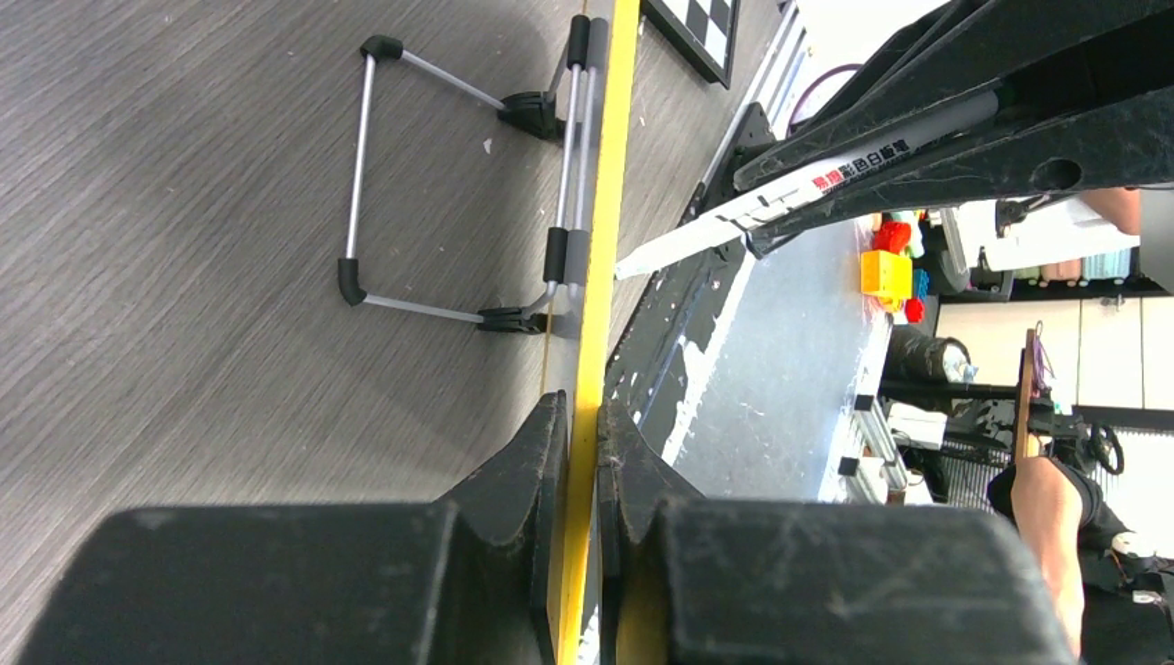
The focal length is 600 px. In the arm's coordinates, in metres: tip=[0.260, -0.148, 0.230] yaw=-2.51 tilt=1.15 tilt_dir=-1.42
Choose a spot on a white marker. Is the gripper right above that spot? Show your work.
White marker: pixel (817, 179)
Going straight down, the gripper lands at: (266, 391)
Offset right in the picture: about 0.058 m
Offset up in the picture: about 0.064 m
Picture right, in the arm's axes = (cos(yaw), sin(yaw)) = (cos(-2.51), sin(-2.51)) = (-0.807, -0.590)
Picture up, in the arm's axes = (-sin(yaw), cos(yaw)) = (0.590, -0.807)
Move = offset right * picture right + offset up * picture up = 0.058 * (-0.807, -0.590) + 0.064 * (0.590, -0.807) = (-0.009, -0.086) m
Target = tip + move = (0.260, -0.148) + (-0.009, -0.086) = (0.251, -0.234) m
Length of the move = sqrt((-0.009)^2 + (-0.086)^2) = 0.086 m
Lined up (within 0.02 m)? 0.086 >= 0.02, so no
